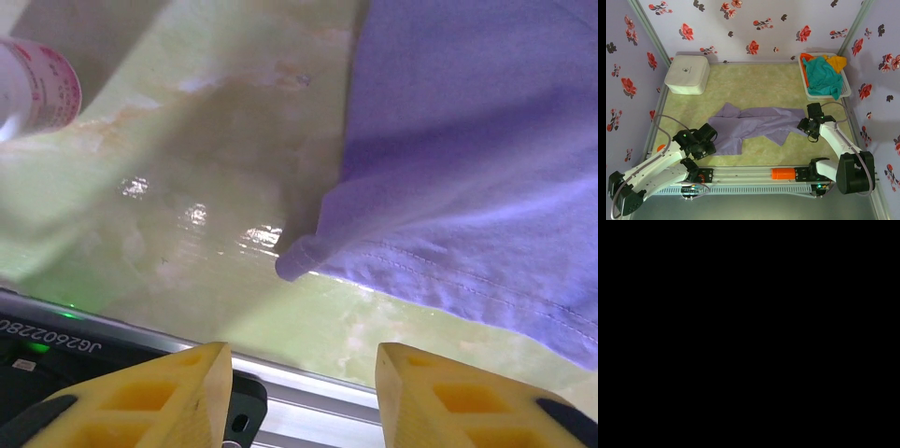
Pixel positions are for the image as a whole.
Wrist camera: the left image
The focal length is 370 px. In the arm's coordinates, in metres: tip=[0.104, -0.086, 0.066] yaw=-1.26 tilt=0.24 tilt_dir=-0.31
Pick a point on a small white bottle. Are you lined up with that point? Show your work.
Small white bottle: at (35, 86)
Where the gripper would land: (284, 253)
Gap right in the image ≈ -0.068 m
Gap up in the image ≈ 0.063 m
Image right, in the arm's axes = (cos(yaw), sin(yaw)) = (cos(-1.26), sin(-1.26)) = (0.306, -0.952)
Image up, in the arm's axes = (-sin(yaw), cos(yaw)) = (0.952, 0.306)
Move = gap right · image right + gap up · image up = -0.068 · (0.306, -0.952) + 0.063 · (0.952, 0.306) = (0.039, 0.084) m
New position = tip + move = (0.104, -0.086) + (0.039, 0.084) = (0.143, -0.002) m
Length of the move = √(0.039² + 0.084²) = 0.093 m
Lined up (within 0.02 m)? 0.093 ≥ 0.02, so no
